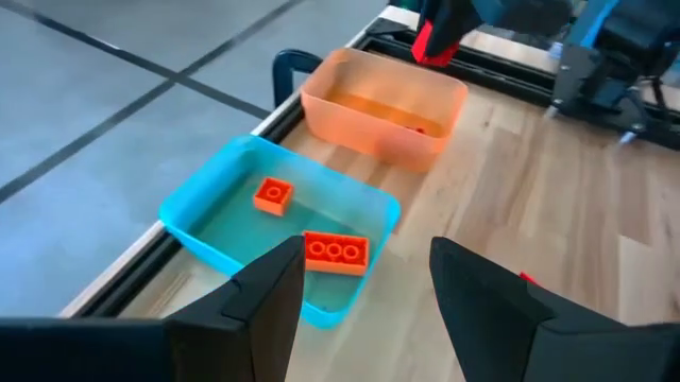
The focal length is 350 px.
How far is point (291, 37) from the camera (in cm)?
246.4
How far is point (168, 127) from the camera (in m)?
1.765
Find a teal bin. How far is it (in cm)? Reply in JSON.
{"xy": [230, 232], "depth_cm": 35.9}
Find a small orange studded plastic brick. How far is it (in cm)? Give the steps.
Location: (336, 253)
Edges: (333, 272), (337, 235)
Apparent span = sqrt((337 - 333)^2 + (272 - 235)^2) = 37 px
Physical span: about 3.6 cm
Depth = focal length * physical span / apparent span = 350 * 3.6 / 37 = 34.1 cm
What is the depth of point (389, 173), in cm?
42.9
